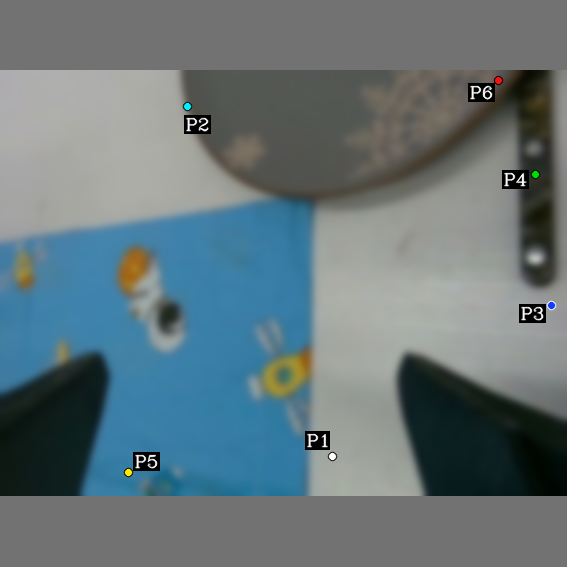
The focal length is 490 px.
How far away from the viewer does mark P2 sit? Roughly 11.8 inches.
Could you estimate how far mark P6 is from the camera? Roughly 8.3 inches.
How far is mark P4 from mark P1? Roughly 6.4 inches.
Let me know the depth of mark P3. Roughly 8.3 inches.
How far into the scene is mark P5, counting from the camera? Roughly 12.9 inches.
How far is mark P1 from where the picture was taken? Roughly 9.9 inches.
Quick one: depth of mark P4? Roughly 8.4 inches.
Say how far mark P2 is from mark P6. Roughly 6.9 inches.
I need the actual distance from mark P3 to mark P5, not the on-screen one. Roughly 10.9 inches.
